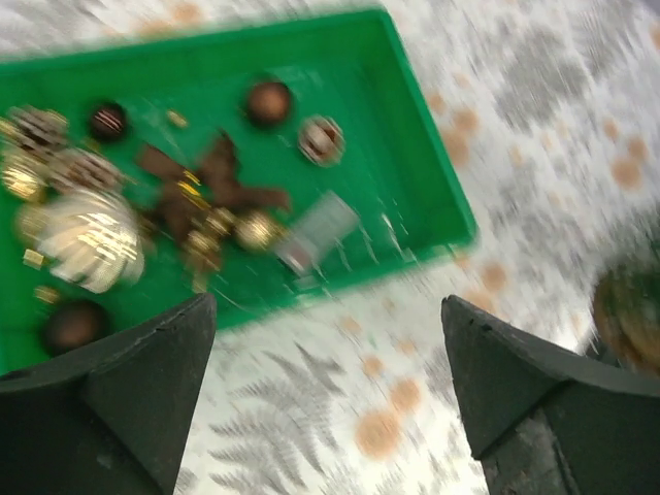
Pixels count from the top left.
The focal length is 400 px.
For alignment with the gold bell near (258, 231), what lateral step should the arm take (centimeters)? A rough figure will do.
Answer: left 6 centimeters
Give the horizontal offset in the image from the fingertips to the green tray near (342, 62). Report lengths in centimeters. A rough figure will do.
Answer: right 1 centimeter
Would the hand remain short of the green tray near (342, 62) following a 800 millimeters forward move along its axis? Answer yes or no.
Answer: no
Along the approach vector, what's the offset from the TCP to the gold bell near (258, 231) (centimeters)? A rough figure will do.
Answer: ~15 centimeters
